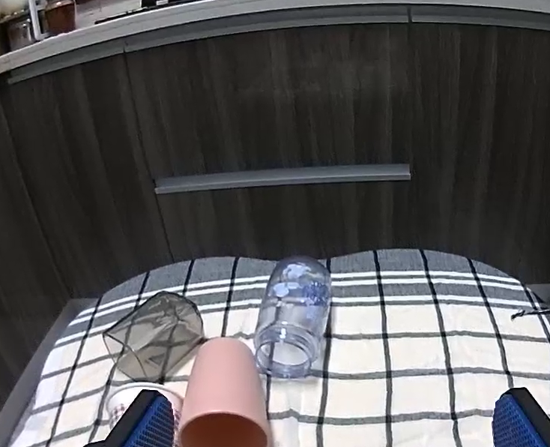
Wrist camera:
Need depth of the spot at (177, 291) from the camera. 592 mm
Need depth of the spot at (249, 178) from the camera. 1034 mm
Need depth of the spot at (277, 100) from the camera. 939 mm
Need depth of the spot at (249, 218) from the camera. 1086 mm
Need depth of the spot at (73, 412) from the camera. 421 mm
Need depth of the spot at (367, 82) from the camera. 894 mm
